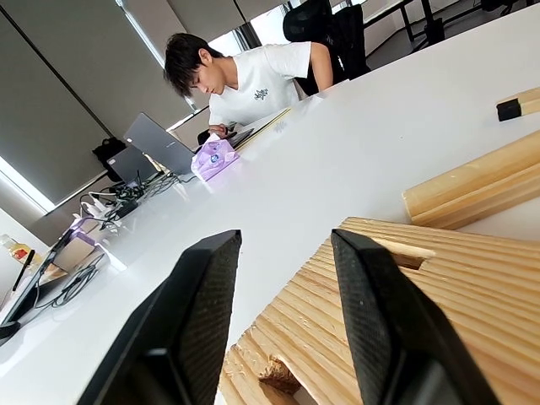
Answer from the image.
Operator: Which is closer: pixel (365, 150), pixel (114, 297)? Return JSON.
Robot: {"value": "pixel (365, 150)"}
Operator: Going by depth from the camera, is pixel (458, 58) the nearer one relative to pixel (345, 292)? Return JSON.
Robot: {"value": false}
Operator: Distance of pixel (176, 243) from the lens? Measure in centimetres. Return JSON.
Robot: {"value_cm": 41.3}
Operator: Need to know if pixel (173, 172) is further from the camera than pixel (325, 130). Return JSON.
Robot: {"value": true}
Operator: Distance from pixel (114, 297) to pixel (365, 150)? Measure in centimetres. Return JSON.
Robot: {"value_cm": 40.0}
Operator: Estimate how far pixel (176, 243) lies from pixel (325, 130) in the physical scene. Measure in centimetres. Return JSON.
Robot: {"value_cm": 32.3}
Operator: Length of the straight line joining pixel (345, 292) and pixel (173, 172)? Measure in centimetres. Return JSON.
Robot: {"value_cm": 104.9}
